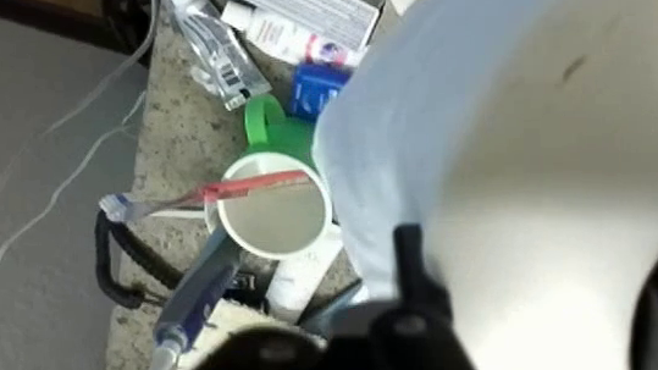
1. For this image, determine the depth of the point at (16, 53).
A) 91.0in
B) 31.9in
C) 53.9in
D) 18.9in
C)
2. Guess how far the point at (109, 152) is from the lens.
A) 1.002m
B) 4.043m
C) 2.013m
A)
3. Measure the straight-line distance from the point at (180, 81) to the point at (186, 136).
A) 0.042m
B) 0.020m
A)
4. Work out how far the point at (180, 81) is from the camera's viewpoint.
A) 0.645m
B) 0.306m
A)
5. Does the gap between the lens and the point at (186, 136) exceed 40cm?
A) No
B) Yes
B)
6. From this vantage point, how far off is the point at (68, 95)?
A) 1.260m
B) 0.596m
A)
